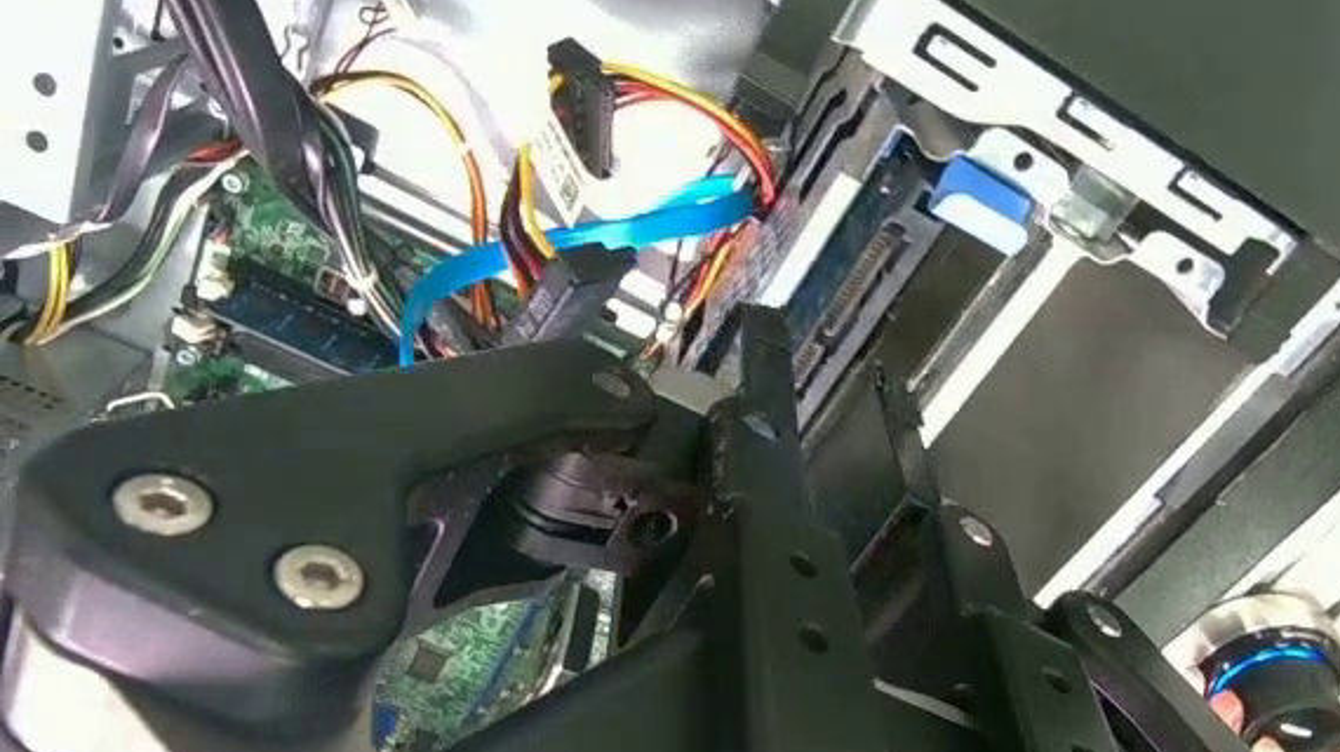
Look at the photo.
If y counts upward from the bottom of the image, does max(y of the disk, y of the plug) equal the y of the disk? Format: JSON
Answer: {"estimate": "no"}
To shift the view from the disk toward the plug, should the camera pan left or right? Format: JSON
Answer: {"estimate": "left"}
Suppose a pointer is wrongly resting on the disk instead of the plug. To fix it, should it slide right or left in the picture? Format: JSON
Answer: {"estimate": "left"}
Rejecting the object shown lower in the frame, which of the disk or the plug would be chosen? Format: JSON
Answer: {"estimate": "the plug"}
